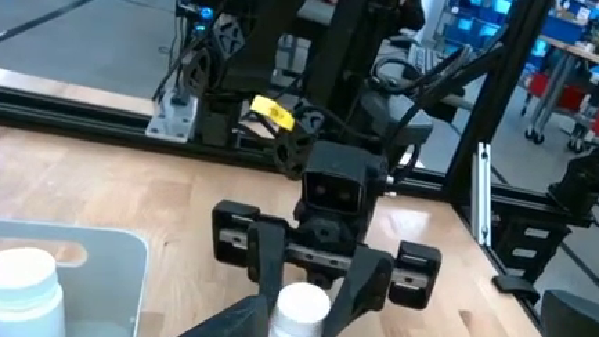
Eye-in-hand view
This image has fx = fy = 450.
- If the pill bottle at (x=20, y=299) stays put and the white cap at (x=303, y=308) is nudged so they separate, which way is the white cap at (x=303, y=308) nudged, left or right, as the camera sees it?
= right
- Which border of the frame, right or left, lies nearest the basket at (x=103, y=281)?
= left
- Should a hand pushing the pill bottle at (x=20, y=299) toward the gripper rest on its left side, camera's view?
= yes
